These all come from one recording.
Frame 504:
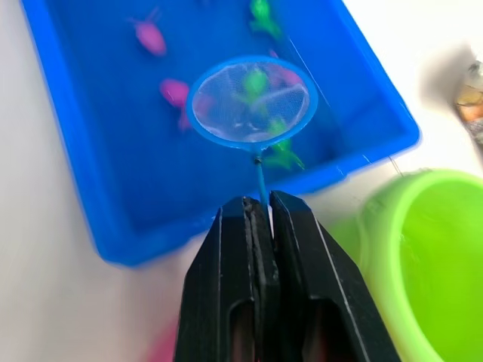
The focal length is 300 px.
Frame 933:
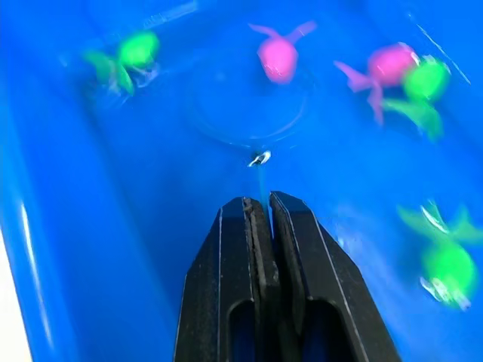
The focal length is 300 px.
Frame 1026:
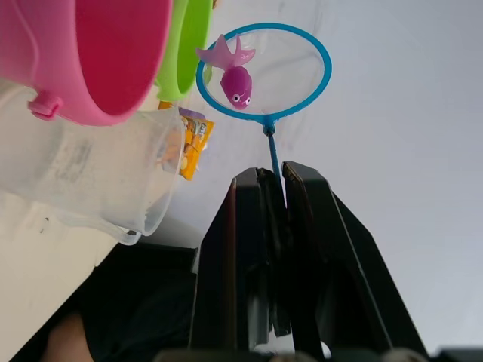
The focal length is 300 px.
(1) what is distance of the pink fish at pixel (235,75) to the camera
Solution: approx. 152 millimetres
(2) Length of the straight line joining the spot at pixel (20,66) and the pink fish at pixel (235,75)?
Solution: approx. 92 millimetres
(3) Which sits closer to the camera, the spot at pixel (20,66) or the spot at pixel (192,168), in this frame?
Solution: the spot at pixel (20,66)
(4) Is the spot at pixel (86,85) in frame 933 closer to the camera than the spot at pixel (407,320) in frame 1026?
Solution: nope
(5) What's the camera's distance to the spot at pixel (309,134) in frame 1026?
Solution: approx. 773 millimetres
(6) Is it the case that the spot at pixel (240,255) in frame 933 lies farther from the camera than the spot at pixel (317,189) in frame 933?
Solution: nope
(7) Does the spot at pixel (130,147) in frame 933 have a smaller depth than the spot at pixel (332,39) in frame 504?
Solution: yep
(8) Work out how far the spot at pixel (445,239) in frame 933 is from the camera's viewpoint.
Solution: approx. 146 millimetres
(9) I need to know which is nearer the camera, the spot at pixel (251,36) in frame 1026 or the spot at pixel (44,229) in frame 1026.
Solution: the spot at pixel (251,36) in frame 1026
